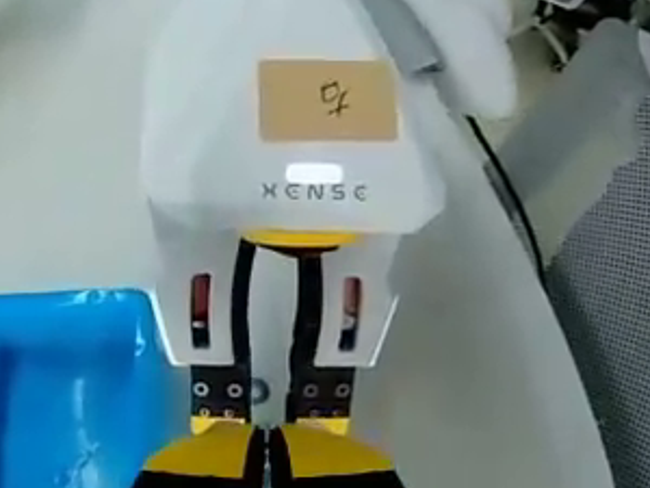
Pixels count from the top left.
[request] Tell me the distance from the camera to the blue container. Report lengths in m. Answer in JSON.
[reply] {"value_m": 0.218}
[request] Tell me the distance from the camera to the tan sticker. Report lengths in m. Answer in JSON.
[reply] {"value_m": 0.078}
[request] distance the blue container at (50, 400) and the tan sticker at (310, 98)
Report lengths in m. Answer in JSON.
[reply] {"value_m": 0.223}
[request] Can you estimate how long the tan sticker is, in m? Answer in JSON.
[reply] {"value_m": 0.024}
